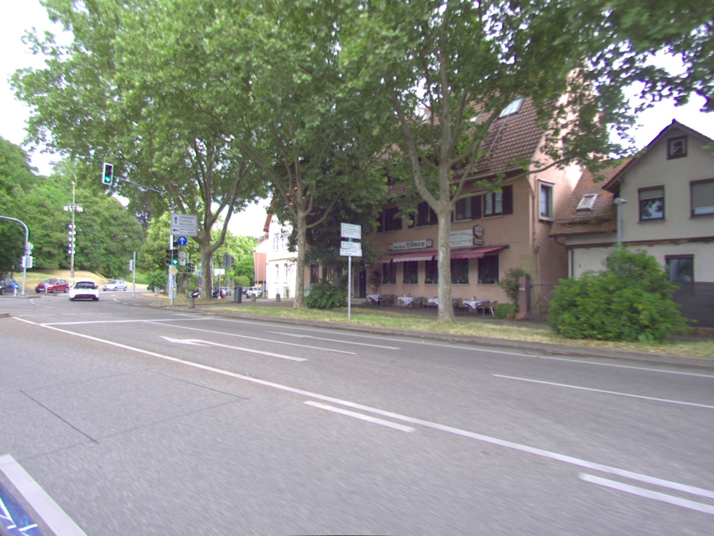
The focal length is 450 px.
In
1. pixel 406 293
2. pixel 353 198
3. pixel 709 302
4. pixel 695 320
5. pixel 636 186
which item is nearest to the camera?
pixel 695 320

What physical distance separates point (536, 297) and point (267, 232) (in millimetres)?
40272

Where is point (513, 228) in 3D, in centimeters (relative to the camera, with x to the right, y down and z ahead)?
(726, -175, 2086)

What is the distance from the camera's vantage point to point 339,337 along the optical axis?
12475 mm

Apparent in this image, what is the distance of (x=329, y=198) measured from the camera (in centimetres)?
2390

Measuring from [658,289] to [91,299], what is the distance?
3218cm

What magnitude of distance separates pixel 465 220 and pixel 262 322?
11726 millimetres

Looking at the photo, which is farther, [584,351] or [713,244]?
[713,244]

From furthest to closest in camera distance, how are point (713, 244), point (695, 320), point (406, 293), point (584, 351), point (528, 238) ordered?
point (406, 293)
point (528, 238)
point (713, 244)
point (695, 320)
point (584, 351)

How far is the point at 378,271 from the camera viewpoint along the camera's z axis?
28058 millimetres

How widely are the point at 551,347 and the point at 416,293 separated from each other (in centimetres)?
1468

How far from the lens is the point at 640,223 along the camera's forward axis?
57.4ft

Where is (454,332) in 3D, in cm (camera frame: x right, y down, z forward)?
(287, 184, 1322)

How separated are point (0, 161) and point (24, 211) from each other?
798 centimetres

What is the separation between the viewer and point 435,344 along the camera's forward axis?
11.5 metres

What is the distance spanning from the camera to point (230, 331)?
13.0 m

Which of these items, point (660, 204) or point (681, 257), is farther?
point (660, 204)

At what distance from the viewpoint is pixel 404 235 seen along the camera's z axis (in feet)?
86.8

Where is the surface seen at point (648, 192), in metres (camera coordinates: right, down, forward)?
(11.17, -2.82, 17.37)

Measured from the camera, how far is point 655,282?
38.5 ft

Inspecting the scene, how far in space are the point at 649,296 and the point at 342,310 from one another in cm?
1517

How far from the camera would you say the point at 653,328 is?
37.1 ft
